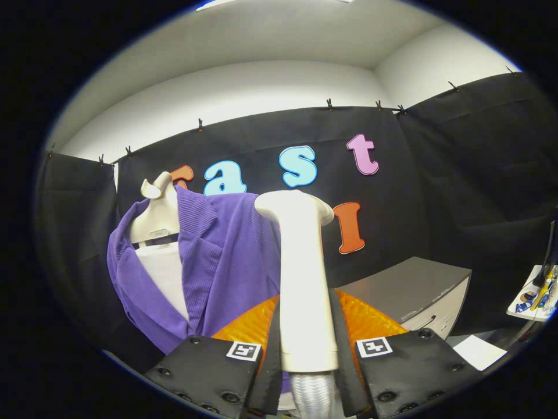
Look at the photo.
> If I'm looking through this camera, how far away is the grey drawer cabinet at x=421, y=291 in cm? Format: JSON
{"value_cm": 45.2}
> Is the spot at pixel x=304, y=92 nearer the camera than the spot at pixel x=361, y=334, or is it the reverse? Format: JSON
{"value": "spot at pixel x=361, y=334"}
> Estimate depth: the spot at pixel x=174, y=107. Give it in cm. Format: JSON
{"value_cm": 161.2}
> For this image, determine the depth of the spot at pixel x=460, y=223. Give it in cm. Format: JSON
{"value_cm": 90.2}
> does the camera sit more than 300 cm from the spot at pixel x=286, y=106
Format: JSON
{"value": false}
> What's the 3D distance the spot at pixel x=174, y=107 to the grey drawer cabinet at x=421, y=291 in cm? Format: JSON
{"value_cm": 263.3}
